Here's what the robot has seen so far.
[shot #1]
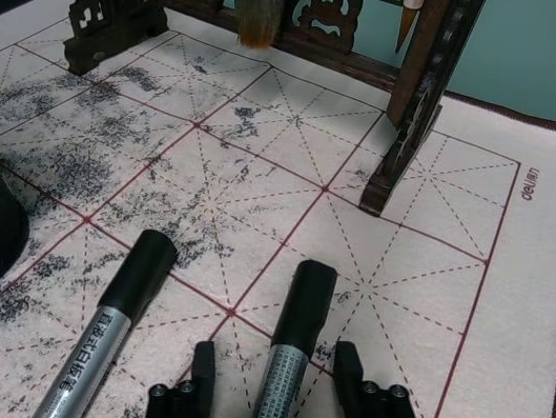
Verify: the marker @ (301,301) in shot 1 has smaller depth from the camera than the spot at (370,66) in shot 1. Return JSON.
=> {"result": true}
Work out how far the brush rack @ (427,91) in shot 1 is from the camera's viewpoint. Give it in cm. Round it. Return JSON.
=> {"result_cm": 22}
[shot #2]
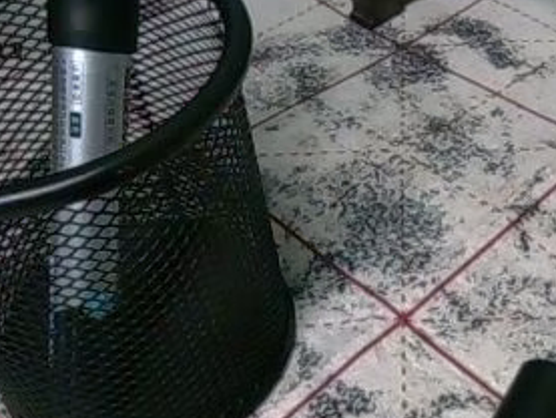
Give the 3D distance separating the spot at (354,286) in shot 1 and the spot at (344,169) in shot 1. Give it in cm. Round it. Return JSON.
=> {"result_cm": 9}
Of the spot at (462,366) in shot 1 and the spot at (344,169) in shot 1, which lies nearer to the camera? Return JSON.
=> {"result": "spot at (462,366) in shot 1"}
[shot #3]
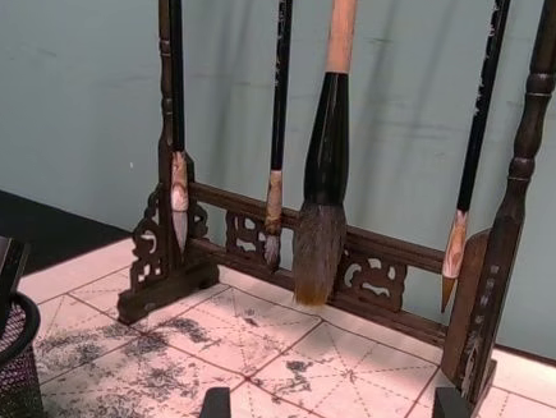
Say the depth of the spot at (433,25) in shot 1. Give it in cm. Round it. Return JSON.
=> {"result_cm": 21}
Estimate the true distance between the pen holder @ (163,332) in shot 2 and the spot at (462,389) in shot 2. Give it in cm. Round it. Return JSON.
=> {"result_cm": 8}
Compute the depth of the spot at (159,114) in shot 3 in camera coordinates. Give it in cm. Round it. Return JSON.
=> {"result_cm": 53}
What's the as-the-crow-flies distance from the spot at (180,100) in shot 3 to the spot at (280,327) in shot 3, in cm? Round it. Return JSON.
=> {"result_cm": 19}
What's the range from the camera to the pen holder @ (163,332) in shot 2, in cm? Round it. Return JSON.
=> {"result_cm": 18}
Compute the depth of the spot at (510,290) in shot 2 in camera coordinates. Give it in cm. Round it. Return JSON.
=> {"result_cm": 23}
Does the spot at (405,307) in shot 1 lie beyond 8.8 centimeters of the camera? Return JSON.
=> {"result": true}
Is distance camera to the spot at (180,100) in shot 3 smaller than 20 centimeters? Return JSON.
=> {"result": false}
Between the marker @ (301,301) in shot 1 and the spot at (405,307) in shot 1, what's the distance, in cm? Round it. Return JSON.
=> {"result_cm": 6}
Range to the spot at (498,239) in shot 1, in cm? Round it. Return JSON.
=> {"result_cm": 24}
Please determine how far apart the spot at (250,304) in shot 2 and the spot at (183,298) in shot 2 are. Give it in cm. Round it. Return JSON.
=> {"result_cm": 3}
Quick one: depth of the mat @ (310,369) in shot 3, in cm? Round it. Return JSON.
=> {"result_cm": 34}
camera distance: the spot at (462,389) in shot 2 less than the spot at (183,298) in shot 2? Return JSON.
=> {"result": false}
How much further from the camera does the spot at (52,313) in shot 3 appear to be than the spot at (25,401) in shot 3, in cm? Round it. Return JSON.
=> {"result_cm": 19}
